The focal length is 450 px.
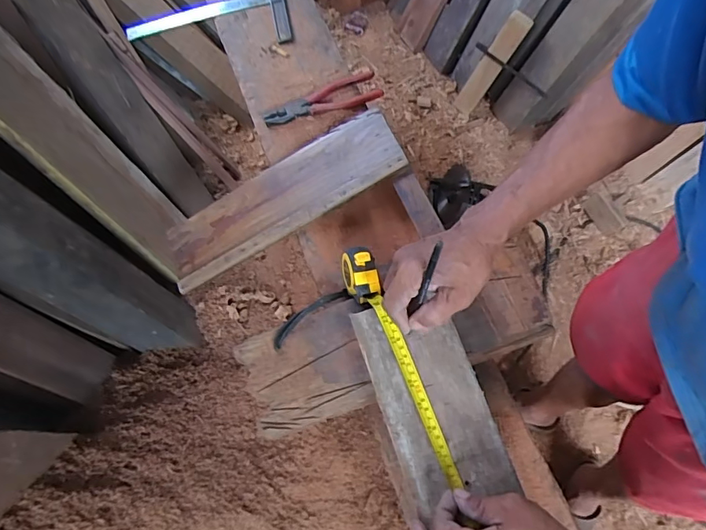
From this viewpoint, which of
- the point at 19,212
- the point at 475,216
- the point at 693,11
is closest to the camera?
the point at 693,11

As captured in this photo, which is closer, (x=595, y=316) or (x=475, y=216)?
(x=475, y=216)

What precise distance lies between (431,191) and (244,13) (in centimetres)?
70.6

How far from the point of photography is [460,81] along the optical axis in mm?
1443

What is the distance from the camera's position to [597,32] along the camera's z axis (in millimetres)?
1105

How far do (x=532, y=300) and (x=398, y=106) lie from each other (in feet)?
3.35

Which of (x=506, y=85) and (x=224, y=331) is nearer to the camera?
(x=224, y=331)

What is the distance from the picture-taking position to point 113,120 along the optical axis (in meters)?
0.92

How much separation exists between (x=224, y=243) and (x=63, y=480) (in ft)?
1.36

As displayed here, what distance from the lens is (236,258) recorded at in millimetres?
675

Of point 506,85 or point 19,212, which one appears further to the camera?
point 506,85

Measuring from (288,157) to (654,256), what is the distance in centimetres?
51.9

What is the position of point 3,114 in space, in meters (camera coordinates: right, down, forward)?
(-0.547, -0.235, 0.710)

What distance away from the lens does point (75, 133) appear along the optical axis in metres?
0.81

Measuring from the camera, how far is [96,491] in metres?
0.66

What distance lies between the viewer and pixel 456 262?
0.44 metres

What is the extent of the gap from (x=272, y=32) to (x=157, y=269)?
1.758 ft

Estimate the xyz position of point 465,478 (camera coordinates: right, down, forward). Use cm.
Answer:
(11.4, 21.7, 46.0)

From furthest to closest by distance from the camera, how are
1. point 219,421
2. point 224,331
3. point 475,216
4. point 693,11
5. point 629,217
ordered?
point 629,217, point 224,331, point 219,421, point 475,216, point 693,11

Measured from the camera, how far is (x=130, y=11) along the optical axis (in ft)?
3.39

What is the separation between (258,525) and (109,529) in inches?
8.22

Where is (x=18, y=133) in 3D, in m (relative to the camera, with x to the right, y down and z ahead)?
(-0.539, -0.212, 0.730)

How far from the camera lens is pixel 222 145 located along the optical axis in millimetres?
1259
